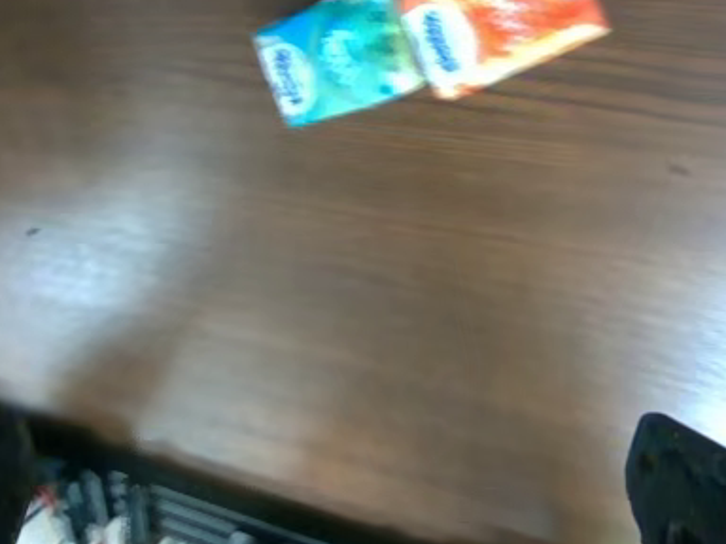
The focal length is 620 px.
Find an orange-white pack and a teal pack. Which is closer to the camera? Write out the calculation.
Orange-white pack: at (503, 10), depth ~ 25.9 cm
Teal pack: at (335, 51), depth ~ 29.3 cm
Comparison: 25.9 < 29.3
Closer: orange-white pack
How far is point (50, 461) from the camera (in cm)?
54.2
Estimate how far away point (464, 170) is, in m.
0.32
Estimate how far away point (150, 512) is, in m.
0.52
